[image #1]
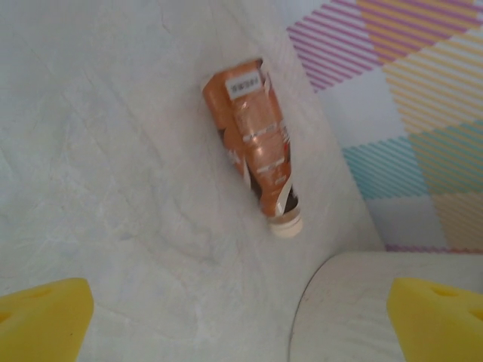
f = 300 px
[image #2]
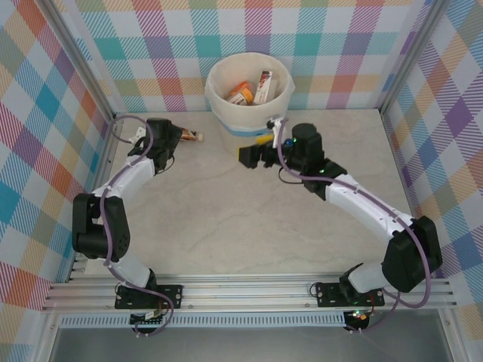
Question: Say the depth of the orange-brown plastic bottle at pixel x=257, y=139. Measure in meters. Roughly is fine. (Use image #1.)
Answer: approx. 0.24 m

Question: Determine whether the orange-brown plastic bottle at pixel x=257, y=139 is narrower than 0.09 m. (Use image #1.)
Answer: yep

